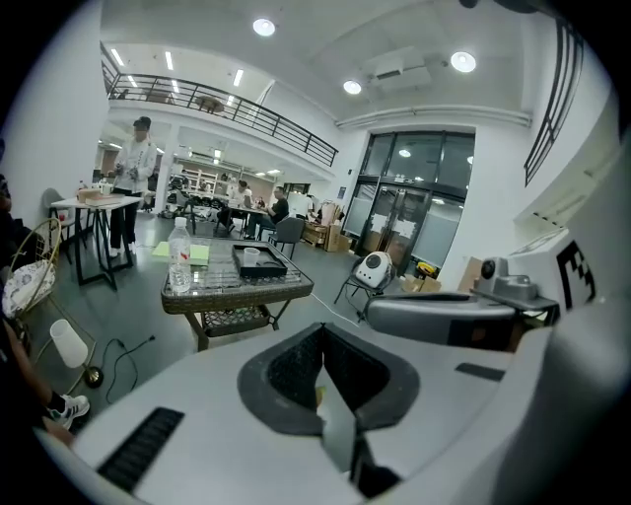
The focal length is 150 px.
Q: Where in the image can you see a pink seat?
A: I can't tell, because I don't see any pink seat.
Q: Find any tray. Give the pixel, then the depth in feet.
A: [268, 268], 2.1 ft
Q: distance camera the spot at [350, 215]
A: roughly 16.6 ft
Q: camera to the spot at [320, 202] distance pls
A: roughly 18.5 ft
